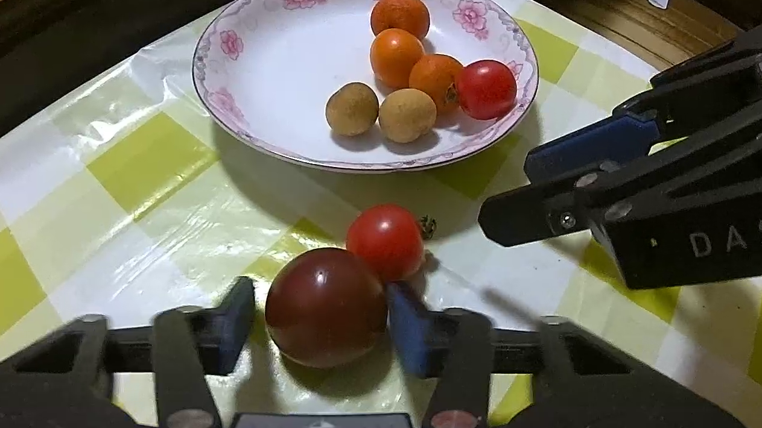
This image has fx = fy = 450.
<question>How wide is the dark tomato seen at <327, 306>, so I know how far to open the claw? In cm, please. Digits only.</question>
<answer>3.9</answer>
